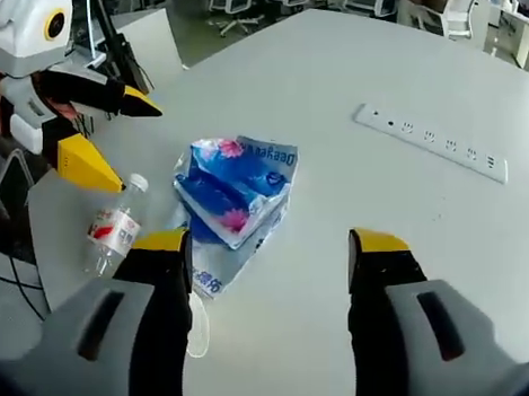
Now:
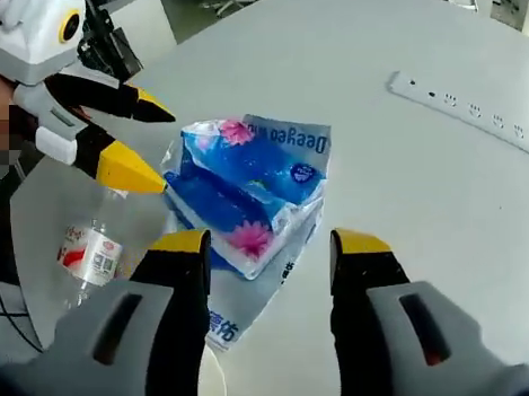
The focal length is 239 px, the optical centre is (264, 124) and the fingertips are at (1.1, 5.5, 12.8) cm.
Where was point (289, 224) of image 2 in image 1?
[261, 212]
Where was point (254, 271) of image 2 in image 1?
[236, 243]
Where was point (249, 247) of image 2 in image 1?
[234, 226]
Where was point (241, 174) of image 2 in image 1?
[233, 177]
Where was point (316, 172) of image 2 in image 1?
[283, 178]
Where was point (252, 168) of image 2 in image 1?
[240, 173]
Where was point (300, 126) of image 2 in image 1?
[276, 146]
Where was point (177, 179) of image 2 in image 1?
[186, 180]
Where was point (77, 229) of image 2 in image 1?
[107, 211]
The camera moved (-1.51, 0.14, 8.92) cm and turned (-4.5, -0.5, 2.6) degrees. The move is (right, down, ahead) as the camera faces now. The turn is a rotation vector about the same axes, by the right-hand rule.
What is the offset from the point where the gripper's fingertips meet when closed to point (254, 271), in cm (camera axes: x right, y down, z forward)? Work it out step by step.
In image 1: (236, 243)
Lens distortion: too large to triangulate
Depth by eye ≈ 15.2 cm
Right of the camera ≈ -0.8 cm
Down from the camera ≈ 10.8 cm
Offset = (right, down, depth) − fingertips = (-0.8, 10.8, 15.2) − (1.1, 5.5, 12.8) = (-1.9, 5.3, 2.4) cm
Between the fingers? no
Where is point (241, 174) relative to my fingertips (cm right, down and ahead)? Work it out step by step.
In image 1: (233, 177)
Lens distortion: too large to triangulate
Depth by eye ≈ 20.9 cm
Right of the camera = (x − centre x) × depth / focal length = (241 − 264) × 20.9 / 239 = -2.0 cm
Down from the camera = (y − centre y) × depth / focal length = (174 − 124) × 20.9 / 239 = 4.4 cm
Offset = (right, down, depth) − fingertips = (-2.0, 4.4, 20.9) − (1.1, 5.5, 12.8) = (-3.1, -1.1, 8.1) cm
Between the fingers? no
